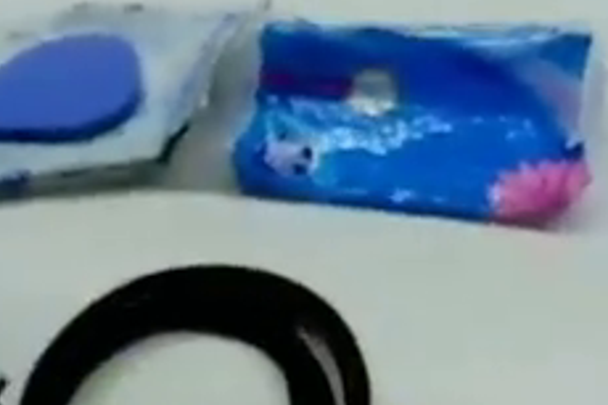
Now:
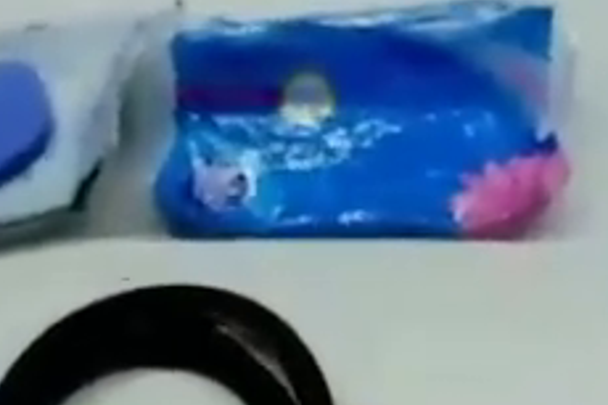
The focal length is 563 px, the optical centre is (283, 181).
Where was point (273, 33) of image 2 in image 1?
[349, 36]
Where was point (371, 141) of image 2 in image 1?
[423, 134]
